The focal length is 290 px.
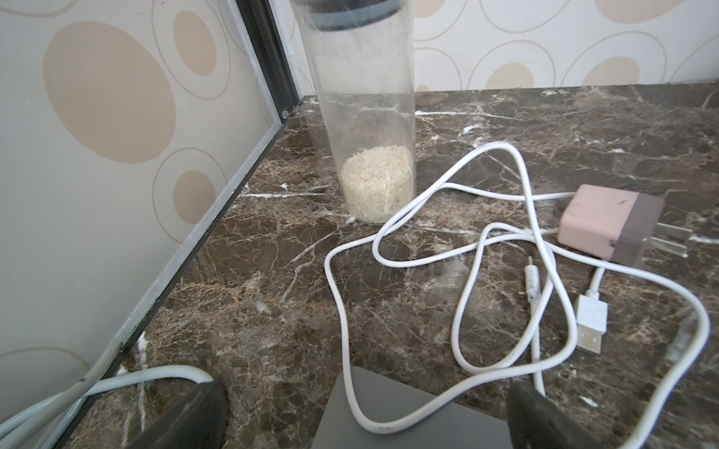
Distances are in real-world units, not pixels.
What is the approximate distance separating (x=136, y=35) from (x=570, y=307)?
0.400m

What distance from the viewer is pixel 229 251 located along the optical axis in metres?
0.255

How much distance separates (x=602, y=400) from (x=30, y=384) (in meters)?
0.372

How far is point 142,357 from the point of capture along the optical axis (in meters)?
0.204

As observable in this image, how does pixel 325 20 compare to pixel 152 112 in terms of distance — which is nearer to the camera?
pixel 325 20

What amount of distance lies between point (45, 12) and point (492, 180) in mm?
361

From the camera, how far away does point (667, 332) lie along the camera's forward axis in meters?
0.158

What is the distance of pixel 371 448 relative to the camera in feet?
0.448

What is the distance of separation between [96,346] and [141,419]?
0.121m

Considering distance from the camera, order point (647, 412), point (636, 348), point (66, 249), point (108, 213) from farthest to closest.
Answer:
point (108, 213), point (66, 249), point (636, 348), point (647, 412)

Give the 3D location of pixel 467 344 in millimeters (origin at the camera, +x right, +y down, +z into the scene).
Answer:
(65, 68, 173)

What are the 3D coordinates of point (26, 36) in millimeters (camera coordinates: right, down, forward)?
(-228, -120, 205)

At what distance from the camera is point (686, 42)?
0.315 metres

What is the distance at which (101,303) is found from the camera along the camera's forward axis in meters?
0.254

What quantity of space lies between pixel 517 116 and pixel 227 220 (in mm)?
315

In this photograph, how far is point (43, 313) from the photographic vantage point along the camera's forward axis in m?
0.218

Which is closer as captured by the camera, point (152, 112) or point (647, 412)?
point (647, 412)

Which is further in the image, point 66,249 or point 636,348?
point 66,249

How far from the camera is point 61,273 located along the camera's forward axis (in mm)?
227

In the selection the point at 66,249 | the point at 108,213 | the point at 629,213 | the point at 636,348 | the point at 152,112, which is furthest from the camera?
the point at 152,112

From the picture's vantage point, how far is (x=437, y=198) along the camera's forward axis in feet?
0.836

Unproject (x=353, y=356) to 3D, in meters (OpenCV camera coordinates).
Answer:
(-0.004, 0.077, 0.179)

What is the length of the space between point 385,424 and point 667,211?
9.68 inches
